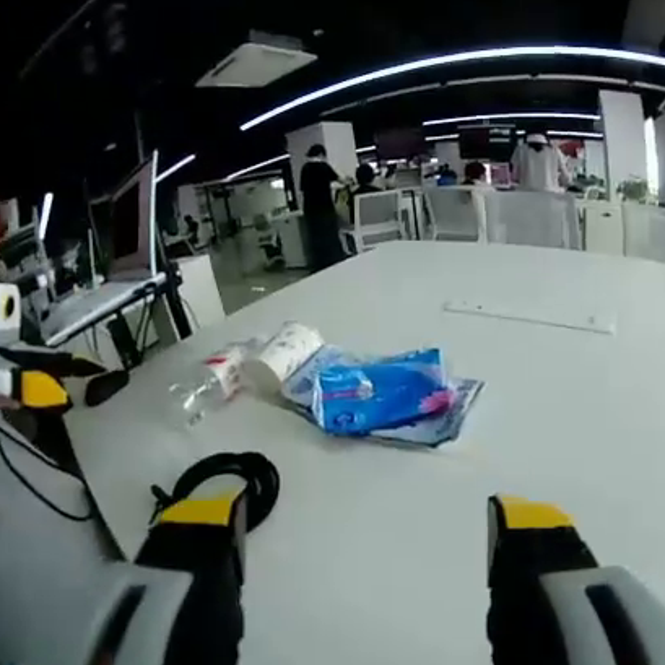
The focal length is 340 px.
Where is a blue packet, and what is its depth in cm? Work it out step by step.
Location: (391, 392)
Opposite edges: (312, 405), (448, 383)
Apparent span = sqrt((448 - 312)**2 + (405 - 383)**2) = 138 px
True span ~ 14.0 cm
Distance = focal length * true span / apparent span = 340 * 14.0 / 138 = 34.5 cm
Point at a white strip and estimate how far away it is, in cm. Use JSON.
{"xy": [278, 158], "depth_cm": 535.9}
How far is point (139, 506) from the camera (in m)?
0.261
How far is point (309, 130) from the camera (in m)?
5.041
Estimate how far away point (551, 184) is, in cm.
213.3
